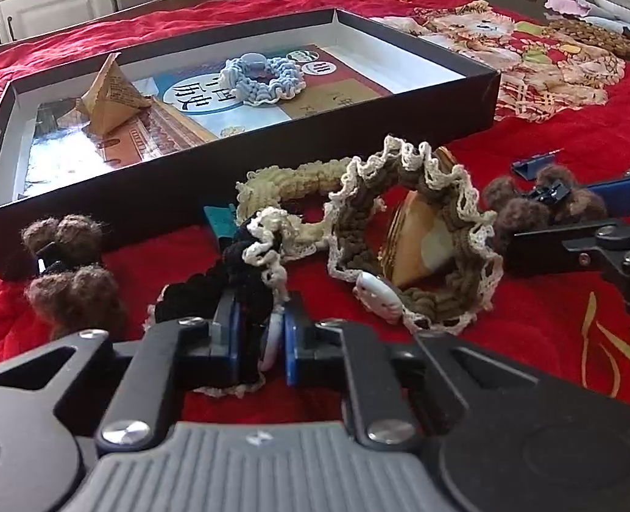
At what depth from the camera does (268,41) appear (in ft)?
1.268

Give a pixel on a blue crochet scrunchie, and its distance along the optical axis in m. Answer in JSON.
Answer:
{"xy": [263, 79], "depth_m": 0.324}

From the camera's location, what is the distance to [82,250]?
0.156 m

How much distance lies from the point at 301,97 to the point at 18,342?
0.816 ft

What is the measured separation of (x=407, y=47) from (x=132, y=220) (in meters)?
0.261

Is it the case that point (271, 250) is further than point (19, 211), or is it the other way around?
point (19, 211)

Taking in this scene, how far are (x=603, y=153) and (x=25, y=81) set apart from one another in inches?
17.82

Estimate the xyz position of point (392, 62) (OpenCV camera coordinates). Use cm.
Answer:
(6.8, -15.8, 34.8)

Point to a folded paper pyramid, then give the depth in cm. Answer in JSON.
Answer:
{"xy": [111, 97], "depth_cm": 27.2}

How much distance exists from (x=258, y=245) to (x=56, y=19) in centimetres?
178.1

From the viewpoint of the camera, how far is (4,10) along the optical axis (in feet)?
4.041

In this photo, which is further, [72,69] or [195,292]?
[72,69]

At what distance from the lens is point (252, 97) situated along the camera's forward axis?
0.994ft

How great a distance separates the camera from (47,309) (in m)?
0.138

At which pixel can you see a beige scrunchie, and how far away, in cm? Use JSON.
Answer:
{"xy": [290, 183], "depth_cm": 21.1}

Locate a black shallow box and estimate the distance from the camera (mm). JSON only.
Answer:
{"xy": [174, 192], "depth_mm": 203}

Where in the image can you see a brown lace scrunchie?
[412, 231]

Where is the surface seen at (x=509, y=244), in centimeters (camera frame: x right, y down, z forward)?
(8.5, -0.3, 18.4)

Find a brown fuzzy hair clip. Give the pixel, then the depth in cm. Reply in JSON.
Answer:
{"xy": [534, 195], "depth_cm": 19.0}

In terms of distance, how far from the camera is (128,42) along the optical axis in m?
0.446

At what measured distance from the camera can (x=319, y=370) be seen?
0.096 m

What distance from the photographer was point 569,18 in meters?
0.633

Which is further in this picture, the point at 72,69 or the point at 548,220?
the point at 72,69
